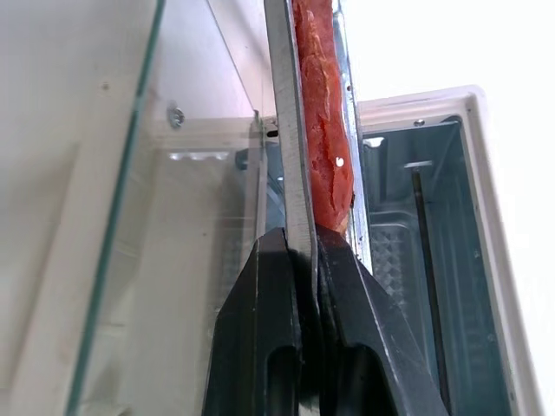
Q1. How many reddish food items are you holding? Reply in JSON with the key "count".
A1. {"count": 1}

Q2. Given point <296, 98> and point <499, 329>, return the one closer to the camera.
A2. point <296, 98>

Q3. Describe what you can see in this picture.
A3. Metal-bladed tongs with black ends hold a reddish, sausage-like item above a clear panel and a dark recessed metal container set in a white surface.

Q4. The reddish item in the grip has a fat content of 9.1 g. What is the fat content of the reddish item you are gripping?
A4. 9.1 g

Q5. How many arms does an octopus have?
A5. An octopus has eight arms.

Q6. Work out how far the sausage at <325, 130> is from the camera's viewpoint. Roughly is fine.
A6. 0.09 m

